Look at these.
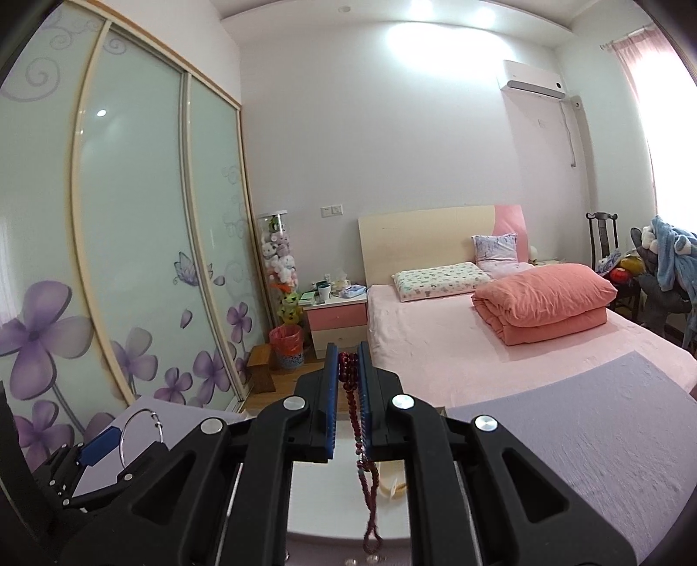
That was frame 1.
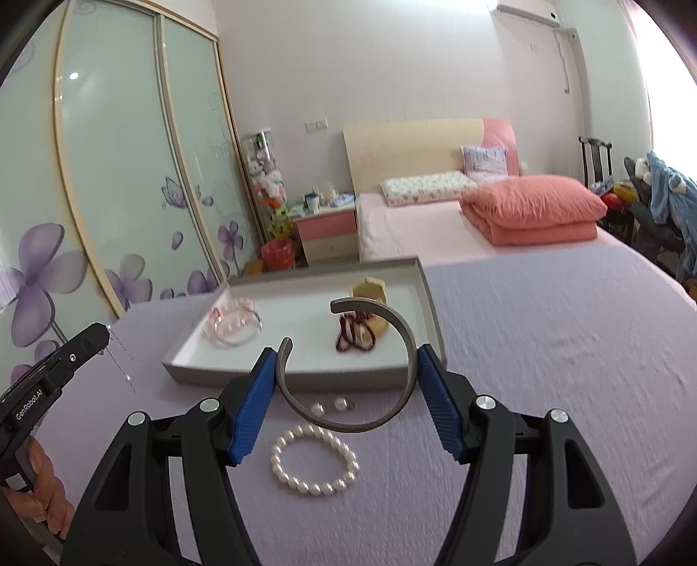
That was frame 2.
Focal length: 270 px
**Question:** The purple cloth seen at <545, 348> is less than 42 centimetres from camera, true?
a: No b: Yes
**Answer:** b

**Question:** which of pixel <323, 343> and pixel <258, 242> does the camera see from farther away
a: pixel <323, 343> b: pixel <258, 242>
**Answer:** b

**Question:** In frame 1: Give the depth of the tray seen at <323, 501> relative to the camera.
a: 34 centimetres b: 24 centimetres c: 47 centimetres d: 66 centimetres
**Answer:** b

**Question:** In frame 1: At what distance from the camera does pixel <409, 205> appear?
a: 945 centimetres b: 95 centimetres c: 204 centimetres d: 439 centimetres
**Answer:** c

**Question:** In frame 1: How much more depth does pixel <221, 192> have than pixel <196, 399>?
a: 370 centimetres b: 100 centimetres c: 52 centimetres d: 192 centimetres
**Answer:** c

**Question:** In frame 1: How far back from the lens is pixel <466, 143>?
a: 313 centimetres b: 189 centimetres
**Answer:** b

